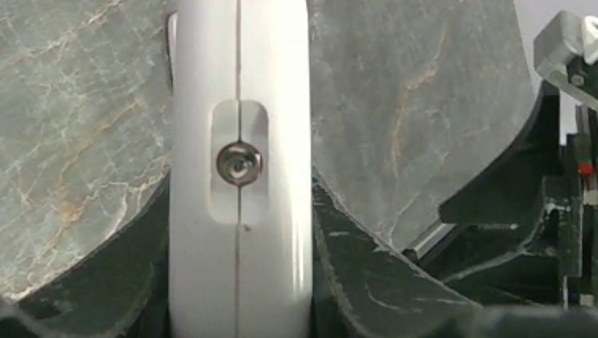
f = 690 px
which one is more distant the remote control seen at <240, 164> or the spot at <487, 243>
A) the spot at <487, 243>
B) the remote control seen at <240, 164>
A)
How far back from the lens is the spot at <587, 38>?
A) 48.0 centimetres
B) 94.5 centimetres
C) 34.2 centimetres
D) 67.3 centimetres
C)
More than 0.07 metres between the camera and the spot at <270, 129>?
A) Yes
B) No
A)
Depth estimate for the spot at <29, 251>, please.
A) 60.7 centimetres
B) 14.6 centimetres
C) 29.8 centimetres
C)
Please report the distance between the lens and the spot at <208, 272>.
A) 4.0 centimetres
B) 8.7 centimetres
B)
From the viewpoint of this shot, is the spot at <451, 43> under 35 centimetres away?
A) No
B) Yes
A)
